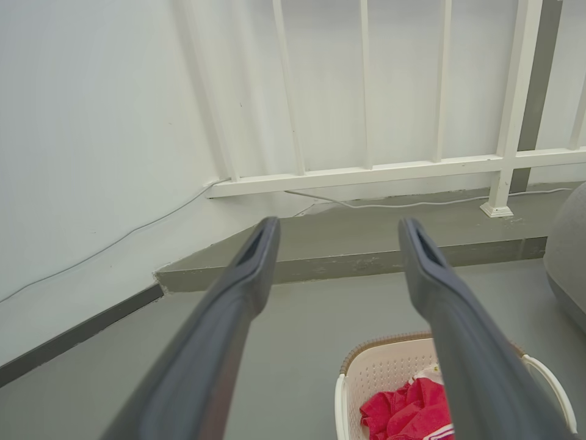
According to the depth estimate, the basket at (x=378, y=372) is 49 cm from the camera.
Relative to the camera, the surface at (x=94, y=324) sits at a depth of 79 cm.
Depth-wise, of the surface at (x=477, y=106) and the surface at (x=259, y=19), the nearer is the surface at (x=259, y=19).
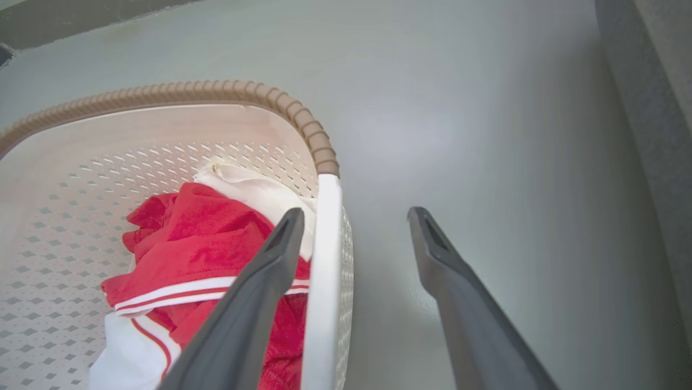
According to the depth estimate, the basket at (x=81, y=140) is 19 cm from the camera.
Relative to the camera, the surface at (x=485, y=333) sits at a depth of 6 cm.
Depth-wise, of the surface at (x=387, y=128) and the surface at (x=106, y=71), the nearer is the surface at (x=387, y=128).
